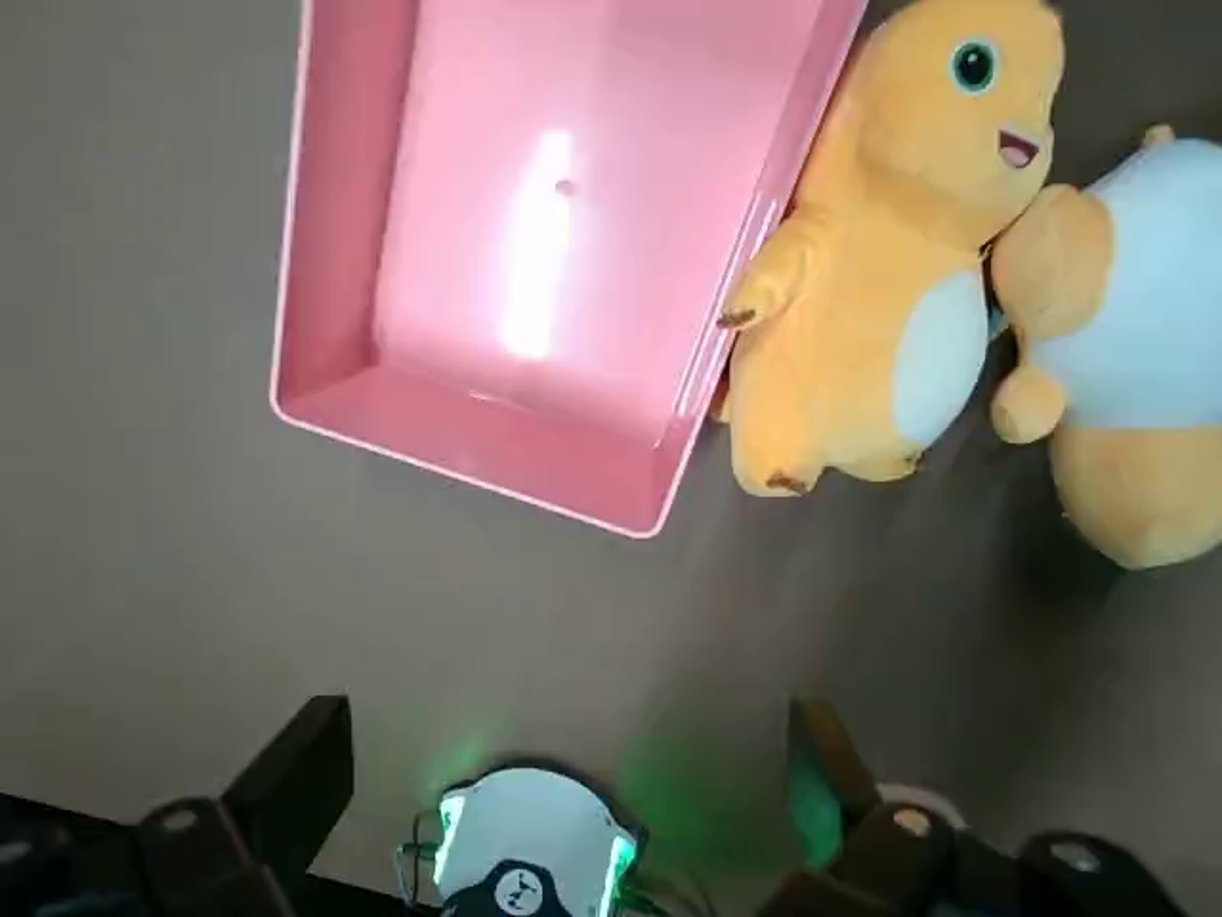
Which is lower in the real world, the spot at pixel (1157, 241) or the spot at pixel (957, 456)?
It's the spot at pixel (957, 456).
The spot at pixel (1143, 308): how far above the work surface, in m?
It's 0.103 m up.
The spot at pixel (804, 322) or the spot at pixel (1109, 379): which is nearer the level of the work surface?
The spot at pixel (1109, 379) is lower.
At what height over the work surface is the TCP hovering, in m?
The drop is 0.355 m.
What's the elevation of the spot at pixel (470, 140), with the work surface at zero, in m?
Its height is 0.000 m.
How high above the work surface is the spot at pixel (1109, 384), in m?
It's 0.096 m up.
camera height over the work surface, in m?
The camera is at 0.472 m.
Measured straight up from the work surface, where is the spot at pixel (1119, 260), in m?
It's 0.095 m up.
